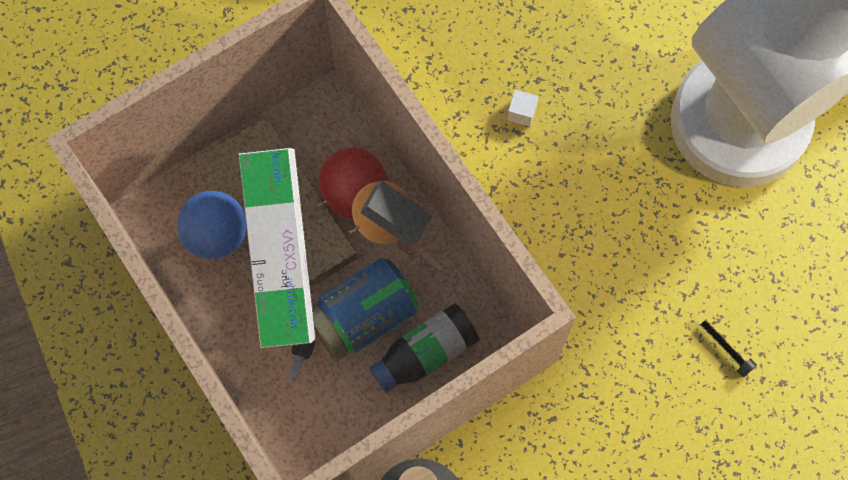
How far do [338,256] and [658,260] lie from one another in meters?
0.322

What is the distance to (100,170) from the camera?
4.139 ft

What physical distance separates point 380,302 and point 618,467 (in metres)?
0.278

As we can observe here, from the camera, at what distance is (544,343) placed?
3.754 ft

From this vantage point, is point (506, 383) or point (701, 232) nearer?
point (506, 383)

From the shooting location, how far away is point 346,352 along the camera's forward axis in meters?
1.248

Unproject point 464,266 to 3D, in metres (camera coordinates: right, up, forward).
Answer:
(0.041, -0.027, 1.314)

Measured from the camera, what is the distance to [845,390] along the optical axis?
127.6cm

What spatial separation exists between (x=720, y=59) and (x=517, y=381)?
1.161 ft

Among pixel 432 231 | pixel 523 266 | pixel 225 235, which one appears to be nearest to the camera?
pixel 523 266

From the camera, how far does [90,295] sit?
4.299 ft

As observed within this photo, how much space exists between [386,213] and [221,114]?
0.229 meters

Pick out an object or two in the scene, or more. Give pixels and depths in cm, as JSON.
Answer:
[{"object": "key", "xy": [420, 252], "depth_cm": 131.6}, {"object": "block", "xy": [396, 213], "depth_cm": 120.3}]

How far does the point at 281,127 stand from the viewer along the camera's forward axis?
4.468ft

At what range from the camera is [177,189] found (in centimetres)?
134.1

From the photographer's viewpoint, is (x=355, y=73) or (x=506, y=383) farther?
(x=355, y=73)

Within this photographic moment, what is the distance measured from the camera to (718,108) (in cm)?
128.6

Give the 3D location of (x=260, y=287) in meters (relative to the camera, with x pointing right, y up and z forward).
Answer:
(-0.150, -0.044, 1.200)
